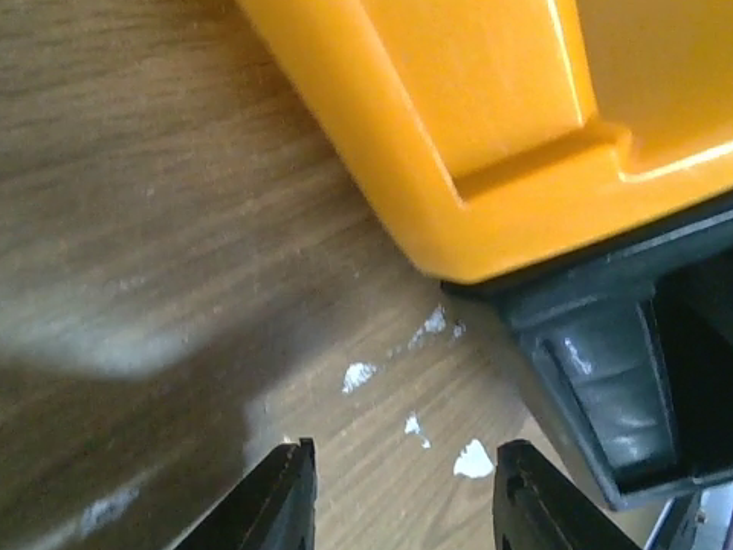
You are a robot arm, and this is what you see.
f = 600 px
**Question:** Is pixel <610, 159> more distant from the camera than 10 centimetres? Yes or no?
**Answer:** No.

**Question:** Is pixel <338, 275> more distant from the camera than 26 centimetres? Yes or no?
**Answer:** No.

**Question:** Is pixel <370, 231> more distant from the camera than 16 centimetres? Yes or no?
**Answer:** No.

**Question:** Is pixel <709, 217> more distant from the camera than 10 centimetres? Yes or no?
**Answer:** No.

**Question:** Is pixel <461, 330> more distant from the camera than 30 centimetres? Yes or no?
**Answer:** No.

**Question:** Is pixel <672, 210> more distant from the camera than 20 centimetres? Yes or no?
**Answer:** No.

